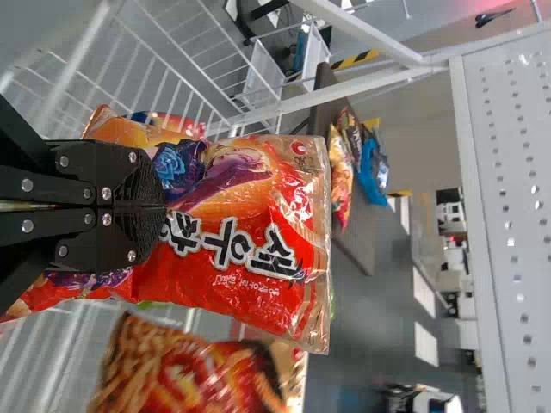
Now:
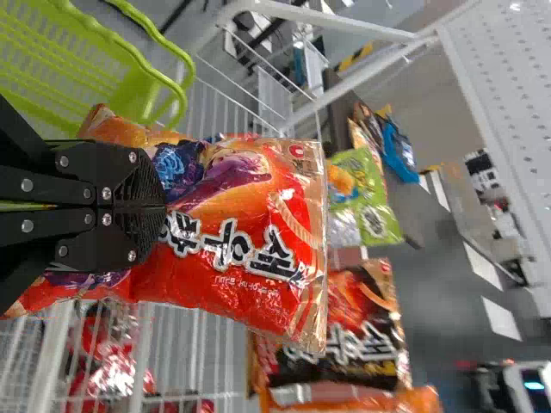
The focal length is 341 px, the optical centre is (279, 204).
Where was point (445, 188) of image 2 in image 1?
[411, 211]
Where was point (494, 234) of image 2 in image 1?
[443, 265]
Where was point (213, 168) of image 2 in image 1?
moved
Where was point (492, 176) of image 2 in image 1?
[456, 210]
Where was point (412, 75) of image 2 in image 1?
[410, 95]
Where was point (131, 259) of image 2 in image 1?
on the gripper
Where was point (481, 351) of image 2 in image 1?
[400, 372]
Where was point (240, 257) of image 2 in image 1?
moved
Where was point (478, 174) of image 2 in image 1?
[444, 205]
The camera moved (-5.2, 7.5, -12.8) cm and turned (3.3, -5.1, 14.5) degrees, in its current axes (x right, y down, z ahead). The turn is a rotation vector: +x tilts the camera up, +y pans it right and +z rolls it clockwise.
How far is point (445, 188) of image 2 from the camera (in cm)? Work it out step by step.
In image 1: (411, 211)
Lens distortion: small
Corrected for the turn = (411, 211) rotated by (-3.3, 5.1, -14.5) degrees = (447, 193)
Parallax in y = 193 - 188 = 5 px, too small to triangulate
Estimated depth ~ 574.1 cm
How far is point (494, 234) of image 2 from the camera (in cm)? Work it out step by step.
In image 1: (443, 265)
Lens distortion: small
Corrected for the turn = (443, 265) rotated by (-3.3, 5.1, -14.5) degrees = (497, 239)
Parallax in y = 239 - 234 = 5 px, too small to triangulate
Estimated depth ~ 681.6 cm
